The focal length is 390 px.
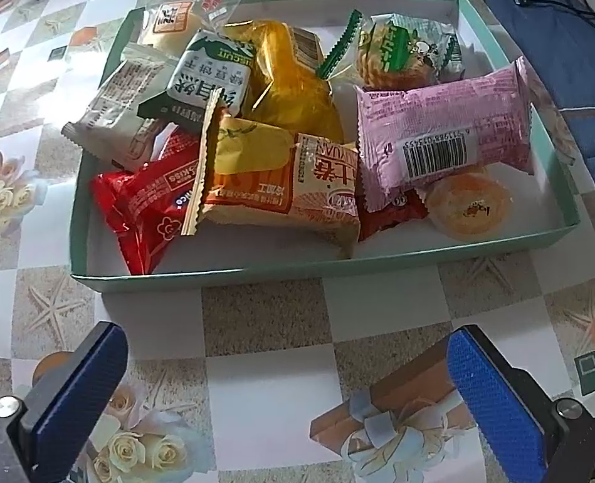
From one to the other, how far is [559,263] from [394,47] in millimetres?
173

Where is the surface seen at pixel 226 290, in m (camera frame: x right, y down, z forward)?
(-0.038, 0.027, 0.207)

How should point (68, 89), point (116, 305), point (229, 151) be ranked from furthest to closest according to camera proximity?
point (68, 89) → point (116, 305) → point (229, 151)

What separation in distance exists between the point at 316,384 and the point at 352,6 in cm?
28.6

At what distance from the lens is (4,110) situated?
0.863 feet

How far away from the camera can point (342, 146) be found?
7.45 inches

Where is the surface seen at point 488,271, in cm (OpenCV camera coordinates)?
(11.3, 1.9, 20.8)

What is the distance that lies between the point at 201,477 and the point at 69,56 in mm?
356

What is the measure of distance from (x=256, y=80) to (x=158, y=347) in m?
0.159

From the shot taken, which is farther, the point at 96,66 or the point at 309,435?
the point at 96,66

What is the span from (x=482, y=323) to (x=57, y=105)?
348mm

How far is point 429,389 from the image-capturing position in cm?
18.2

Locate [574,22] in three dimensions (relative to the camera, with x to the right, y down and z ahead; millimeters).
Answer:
(327, -244, 306)

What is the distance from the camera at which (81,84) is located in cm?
26.8

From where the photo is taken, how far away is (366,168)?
19.7 centimetres

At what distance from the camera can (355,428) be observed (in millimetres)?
176

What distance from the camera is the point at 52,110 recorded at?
25.9 cm

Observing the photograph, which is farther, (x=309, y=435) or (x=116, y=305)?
(x=116, y=305)

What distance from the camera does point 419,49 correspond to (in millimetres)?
207

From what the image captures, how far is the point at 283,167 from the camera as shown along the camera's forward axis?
6.57 inches

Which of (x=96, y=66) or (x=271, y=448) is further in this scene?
(x=96, y=66)

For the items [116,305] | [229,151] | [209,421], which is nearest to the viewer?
[229,151]

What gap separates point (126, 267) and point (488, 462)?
0.231 metres
